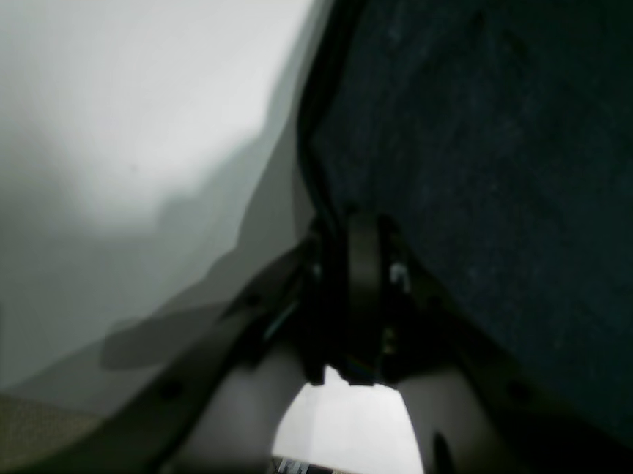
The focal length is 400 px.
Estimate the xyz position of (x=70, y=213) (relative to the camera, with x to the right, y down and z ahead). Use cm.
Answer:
(-6.5, -0.6, 11.1)

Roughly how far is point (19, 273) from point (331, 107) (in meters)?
0.094

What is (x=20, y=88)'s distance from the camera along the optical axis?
10.8 centimetres

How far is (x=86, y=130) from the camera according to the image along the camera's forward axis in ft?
0.365

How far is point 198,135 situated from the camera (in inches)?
4.62

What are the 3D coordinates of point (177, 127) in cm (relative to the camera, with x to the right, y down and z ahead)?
(-3.9, -3.1, 11.6)

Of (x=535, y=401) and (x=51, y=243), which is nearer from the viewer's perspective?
(x=535, y=401)

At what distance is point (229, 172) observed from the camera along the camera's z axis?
0.119 m

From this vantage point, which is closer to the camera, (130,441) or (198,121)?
(130,441)

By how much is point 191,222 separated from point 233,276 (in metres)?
0.019

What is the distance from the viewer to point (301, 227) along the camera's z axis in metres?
0.122

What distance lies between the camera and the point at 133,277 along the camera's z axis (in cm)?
11.3

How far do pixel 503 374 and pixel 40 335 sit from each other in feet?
0.372

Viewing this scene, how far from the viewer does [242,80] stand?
0.393 ft

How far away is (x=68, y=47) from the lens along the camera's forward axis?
110 millimetres

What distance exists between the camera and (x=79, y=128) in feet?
0.364

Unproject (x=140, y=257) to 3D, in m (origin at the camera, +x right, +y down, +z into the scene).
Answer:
(-0.048, 0.006, 0.113)

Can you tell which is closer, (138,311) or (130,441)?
(130,441)

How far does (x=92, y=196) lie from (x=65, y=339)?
0.038m

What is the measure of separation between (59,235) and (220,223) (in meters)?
0.041

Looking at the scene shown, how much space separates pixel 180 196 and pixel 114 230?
0.019 m
